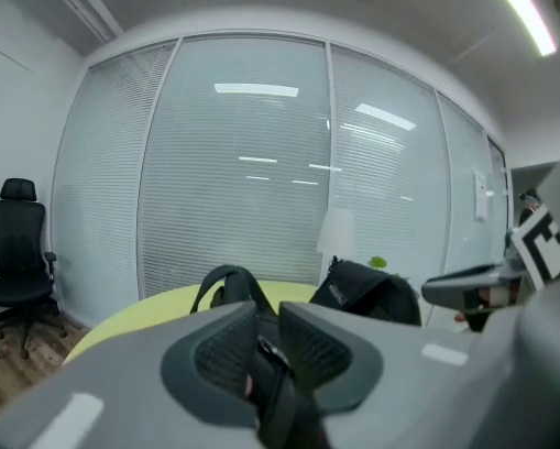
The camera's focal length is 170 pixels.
The scene depth at the spot at (172, 160) is 31.2 in.
Of the spot at (405, 270) and the spot at (253, 66), the lower depth value goes to the spot at (253, 66).
Compared with the spot at (108, 231), the spot at (413, 198) is farther from the lens by 9.8 in.
